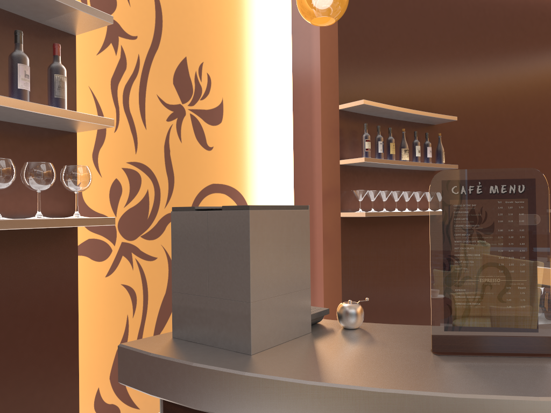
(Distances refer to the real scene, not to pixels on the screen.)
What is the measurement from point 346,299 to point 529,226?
9.51ft

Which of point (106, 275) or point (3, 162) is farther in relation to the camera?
point (106, 275)

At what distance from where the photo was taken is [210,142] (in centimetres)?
381

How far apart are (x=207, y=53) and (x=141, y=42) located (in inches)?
24.1

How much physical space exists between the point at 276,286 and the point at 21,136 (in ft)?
4.58

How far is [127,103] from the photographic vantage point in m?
3.26

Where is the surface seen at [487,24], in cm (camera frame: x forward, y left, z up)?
(498, -221, 190)

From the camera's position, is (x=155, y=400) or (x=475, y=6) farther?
(x=475, y=6)

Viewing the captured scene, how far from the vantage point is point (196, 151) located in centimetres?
370

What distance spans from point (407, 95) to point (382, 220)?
1203 mm

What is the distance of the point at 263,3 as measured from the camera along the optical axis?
4322mm

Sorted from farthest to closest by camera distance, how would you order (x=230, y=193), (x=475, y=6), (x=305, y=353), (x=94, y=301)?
(x=475, y=6) > (x=230, y=193) > (x=94, y=301) > (x=305, y=353)

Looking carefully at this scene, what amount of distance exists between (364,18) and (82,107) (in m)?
2.44

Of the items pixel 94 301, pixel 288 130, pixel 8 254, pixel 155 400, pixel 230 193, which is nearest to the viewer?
pixel 8 254

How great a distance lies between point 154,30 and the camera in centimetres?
343

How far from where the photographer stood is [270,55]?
438 cm

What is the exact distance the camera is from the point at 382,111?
395cm

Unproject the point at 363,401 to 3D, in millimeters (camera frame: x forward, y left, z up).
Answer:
(873, -161, -357)

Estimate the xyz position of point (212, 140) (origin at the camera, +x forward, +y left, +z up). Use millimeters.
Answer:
(3833, 504, 529)

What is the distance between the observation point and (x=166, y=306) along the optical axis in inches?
137

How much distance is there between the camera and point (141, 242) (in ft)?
10.9

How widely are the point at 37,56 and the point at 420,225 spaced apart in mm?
3504

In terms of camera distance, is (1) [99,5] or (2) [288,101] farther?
(2) [288,101]
